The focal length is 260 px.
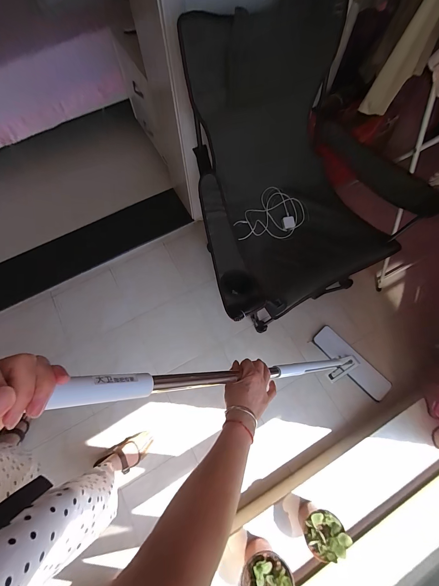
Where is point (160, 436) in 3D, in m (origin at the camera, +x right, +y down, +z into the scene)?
(-0.237, 0.580, 1.060)

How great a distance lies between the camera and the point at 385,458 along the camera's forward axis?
91.9 cm

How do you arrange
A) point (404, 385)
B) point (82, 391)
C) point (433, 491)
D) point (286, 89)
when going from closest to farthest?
point (82, 391) < point (286, 89) < point (433, 491) < point (404, 385)

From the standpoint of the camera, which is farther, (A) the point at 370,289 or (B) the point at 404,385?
(A) the point at 370,289

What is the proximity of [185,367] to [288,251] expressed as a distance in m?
0.668

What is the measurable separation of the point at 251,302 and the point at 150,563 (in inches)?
22.92

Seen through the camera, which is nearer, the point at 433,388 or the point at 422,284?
the point at 433,388

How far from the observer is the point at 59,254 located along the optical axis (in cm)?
136.4

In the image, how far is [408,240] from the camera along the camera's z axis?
50.08 inches

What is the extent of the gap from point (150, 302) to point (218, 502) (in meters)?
1.055

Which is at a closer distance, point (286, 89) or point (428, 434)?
point (286, 89)

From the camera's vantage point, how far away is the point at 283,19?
0.692m

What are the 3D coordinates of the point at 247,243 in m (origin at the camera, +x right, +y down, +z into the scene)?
(0.105, -0.189, 0.994)

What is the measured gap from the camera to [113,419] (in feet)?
3.540

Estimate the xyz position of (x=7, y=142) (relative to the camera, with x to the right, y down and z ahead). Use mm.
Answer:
(-1080, -764, 1334)

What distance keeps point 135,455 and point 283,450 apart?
1.898 feet

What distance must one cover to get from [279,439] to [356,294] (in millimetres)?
760

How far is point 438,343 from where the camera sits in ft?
3.294

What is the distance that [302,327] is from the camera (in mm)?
1231

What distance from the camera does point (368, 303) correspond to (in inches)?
50.21

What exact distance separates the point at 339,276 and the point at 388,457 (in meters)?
0.658

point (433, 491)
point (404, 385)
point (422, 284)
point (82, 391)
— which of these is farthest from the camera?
point (422, 284)

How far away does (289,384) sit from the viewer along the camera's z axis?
1.124 meters
